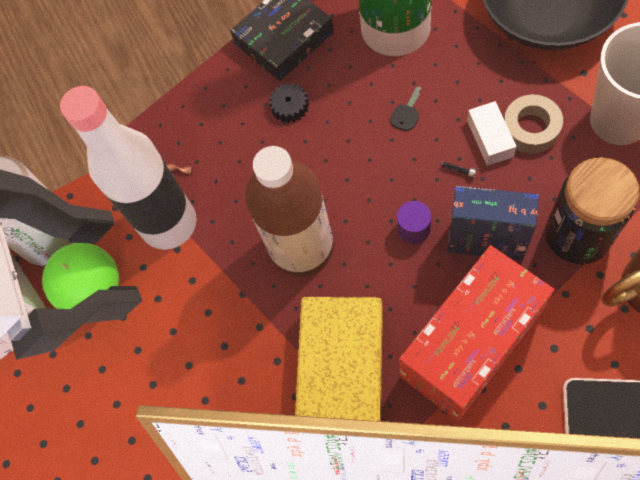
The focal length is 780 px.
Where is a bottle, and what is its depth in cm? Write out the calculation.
Location: (289, 213)
Endpoints: (256, 226), (321, 195)
Size in the image = √((321 − 256)² + (226 − 195)²) = 72 px
Real size ≈ 6.1 cm
Depth = focal length × real size / size in the image = 780 × 6.1 / 72 = 66.1 cm
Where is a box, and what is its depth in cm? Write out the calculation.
Location: (282, 34)
Endpoints: (259, 5), (306, 57)
Size in the image = √((306 − 259)² + (57 − 5)²) = 70 px
Real size ≈ 7.8 cm
Depth = focal length × real size / size in the image = 780 × 7.8 / 70 = 86.9 cm
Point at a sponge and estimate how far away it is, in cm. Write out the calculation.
Location: (340, 358)
Endpoints: (298, 355), (381, 359)
Size in the image = √((381 − 298)² + (359 − 355)²) = 83 px
Real size ≈ 7.4 cm
Depth = focal length × real size / size in the image = 780 × 7.4 / 83 = 69.5 cm
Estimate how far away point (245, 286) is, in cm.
76.5
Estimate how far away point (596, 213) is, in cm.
64.0
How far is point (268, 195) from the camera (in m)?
0.63
